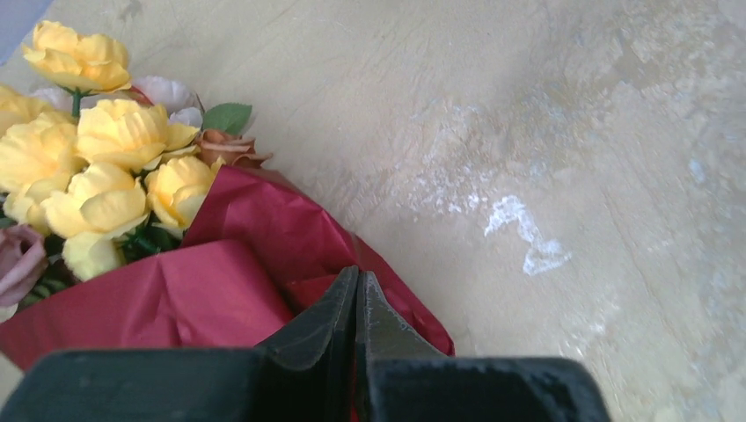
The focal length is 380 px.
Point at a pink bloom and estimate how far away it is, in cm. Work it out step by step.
Pixel: (24, 263)
Opposite edges: (24, 225), (24, 296)
Apparent size = 296 − 225 = 71 px
True size ≈ 3.7 cm
Distance = focal length × true size ÷ apparent size = 380 × 3.7 ÷ 71 = 19.8 cm
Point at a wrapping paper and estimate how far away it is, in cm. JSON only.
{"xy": [213, 294], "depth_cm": 18.7}
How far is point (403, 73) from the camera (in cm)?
28.2
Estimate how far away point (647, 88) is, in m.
0.256
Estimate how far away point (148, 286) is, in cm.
18.4
